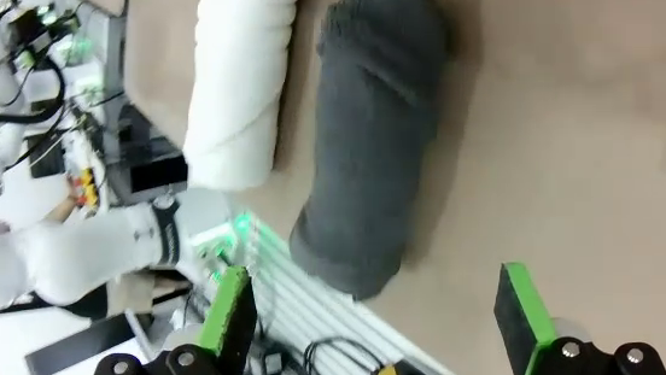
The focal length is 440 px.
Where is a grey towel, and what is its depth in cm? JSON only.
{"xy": [383, 47], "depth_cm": 23.3}
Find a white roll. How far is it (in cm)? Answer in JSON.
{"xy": [245, 11], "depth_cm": 32.3}
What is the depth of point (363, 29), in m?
0.234
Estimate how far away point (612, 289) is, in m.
0.227
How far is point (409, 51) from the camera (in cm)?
23.7
